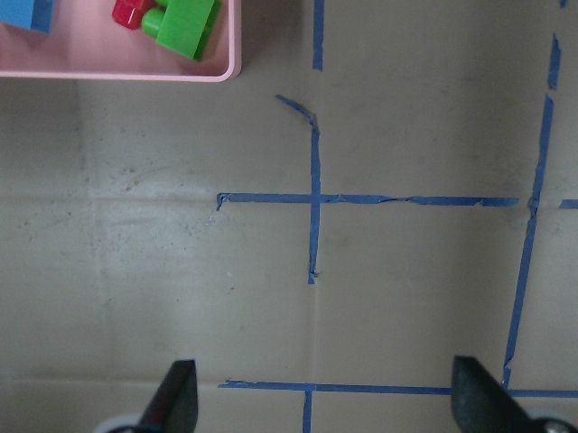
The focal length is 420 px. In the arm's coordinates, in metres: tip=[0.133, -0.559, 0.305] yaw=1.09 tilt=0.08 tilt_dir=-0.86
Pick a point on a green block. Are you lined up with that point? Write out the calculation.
Green block: at (181, 27)
Going straight down, the gripper lands at: (310, 216)
Offset right in the picture ~ -0.116 m
Offset up in the picture ~ 0.190 m
Picture right, in the arm's axes = (cos(yaw), sin(yaw)) = (cos(1.09), sin(1.09)) = (0.462, 0.887)
Picture up, in the arm's axes = (-sin(yaw), cos(yaw)) = (-0.887, 0.462)
Move = offset right * picture right + offset up * picture up = -0.116 * (0.462, 0.887) + 0.190 * (-0.887, 0.462) = (-0.222, -0.015) m
Goal = tip + move = (0.133, -0.559) + (-0.222, -0.015) = (-0.089, -0.574) m
Length of the move = sqrt((-0.222)**2 + (-0.015)**2) = 0.223 m
Lined up (within 0.02 m)? 0.223 >= 0.02, so no
